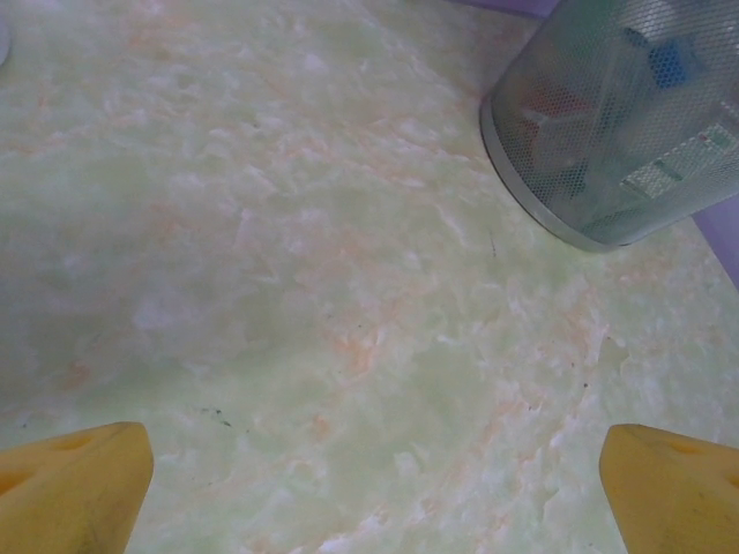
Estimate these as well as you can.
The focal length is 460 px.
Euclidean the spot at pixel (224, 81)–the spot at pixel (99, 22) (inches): 3.3
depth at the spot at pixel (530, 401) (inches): 12.8
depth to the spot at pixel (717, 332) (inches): 18.9
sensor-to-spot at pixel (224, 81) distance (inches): 12.6
